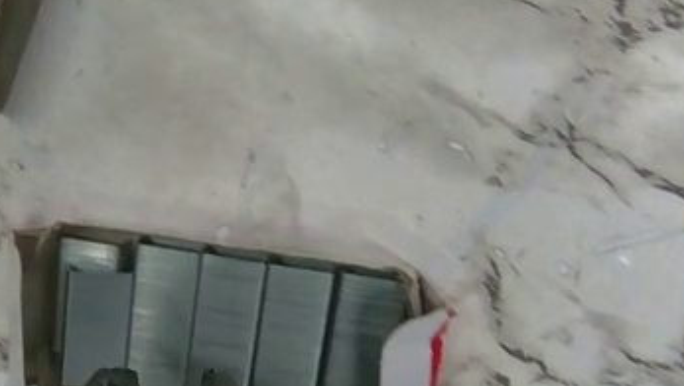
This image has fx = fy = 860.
**what is distance of point (x=221, y=125) to the camera
(A) 279 millimetres (B) 162 millimetres**
B

**Let me know the depth of point (x=537, y=190).
(A) 287 millimetres (B) 866 millimetres (C) 165 millimetres (D) 499 millimetres**
C

**I need the actual distance from point (x=564, y=219) to point (x=379, y=156), not the on-screen one.
(A) 25 millimetres (B) 36 millimetres**
B

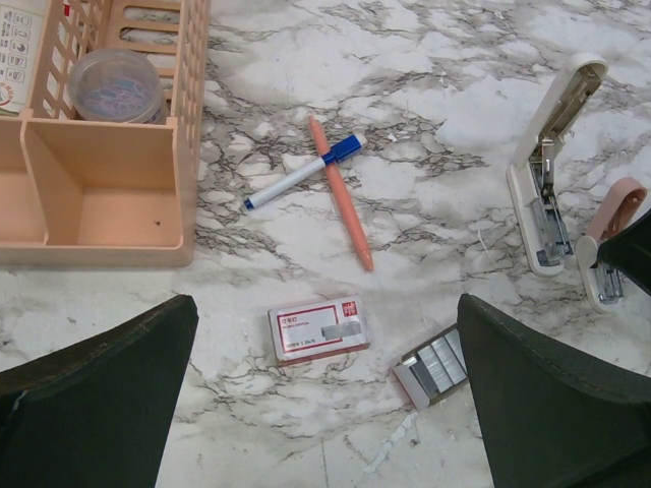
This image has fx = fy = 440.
**what is distance of point (x=120, y=288) to the camera
(A) 68 millimetres (B) 321 millimetres (C) 191 millimetres (D) 114 millimetres**
B

**Let me know the depth of point (x=155, y=290).
(A) 837 millimetres (B) 323 millimetres (C) 520 millimetres (D) 1346 millimetres**
B

**I need the actual distance from point (x=272, y=157) to point (x=120, y=288), not the on-screen one.
(A) 632 millimetres (B) 312 millimetres (C) 76 millimetres (D) 154 millimetres**
D

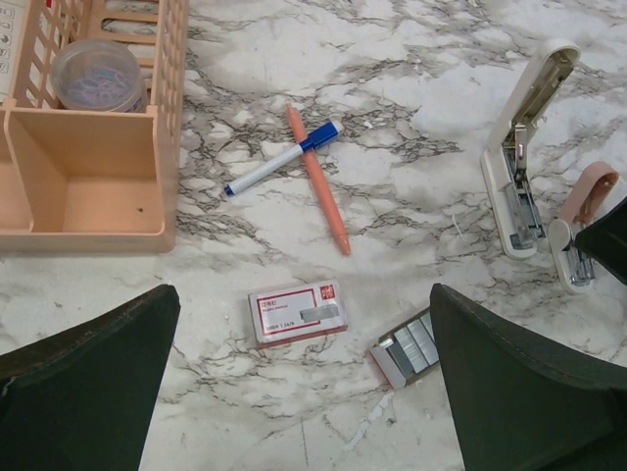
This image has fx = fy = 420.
**what is distance of point (x=269, y=74) to the camera
(A) 250 millimetres (B) 388 millimetres**
B

**Let me know the depth of point (x=98, y=200).
(A) 71 millimetres (B) 33 millimetres (C) 327 millimetres (D) 152 millimetres**
C

**I need the actual distance from point (x=41, y=42) to point (x=567, y=189), not the on-screen one.
(A) 240 millimetres (B) 449 millimetres**
B

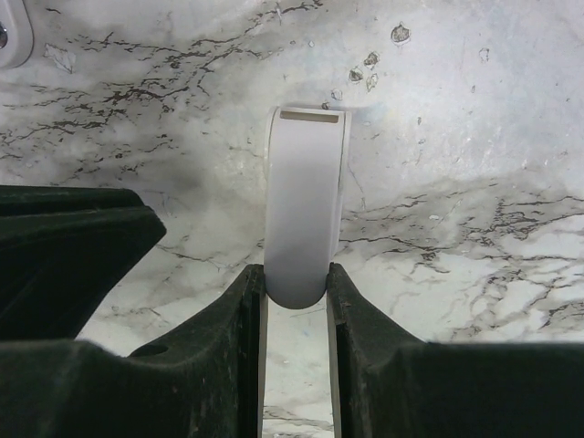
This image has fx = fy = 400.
**what is distance of point (x=85, y=36) to the camera
(A) 224 millimetres (B) 143 millimetres**
B

**Let me know the depth of point (x=516, y=234).
(A) 301 millimetres (B) 153 millimetres**
B

**I need the actual distance from point (x=516, y=234) to point (x=287, y=163), not the on-screen one.
(A) 99 millimetres (B) 197 millimetres (C) 25 millimetres (D) 50 millimetres**
A

